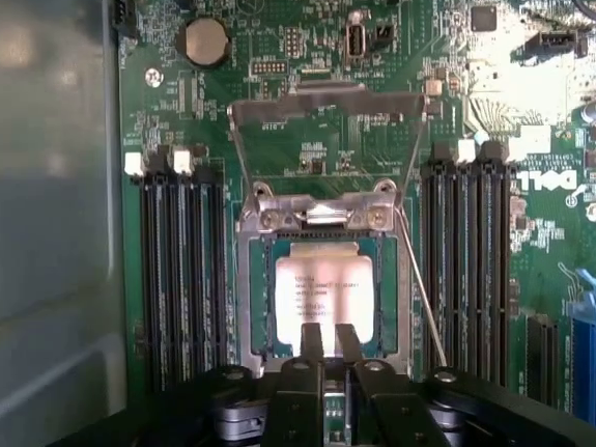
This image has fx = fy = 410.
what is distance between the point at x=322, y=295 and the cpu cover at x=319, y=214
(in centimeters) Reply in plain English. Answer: Somewhere around 3.5 centimeters.
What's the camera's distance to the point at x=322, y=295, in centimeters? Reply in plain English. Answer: About 17.6 centimeters from the camera.
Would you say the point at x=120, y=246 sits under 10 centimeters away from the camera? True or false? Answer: False.
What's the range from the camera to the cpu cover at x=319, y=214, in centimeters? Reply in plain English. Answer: Estimated at 17.7 centimeters.
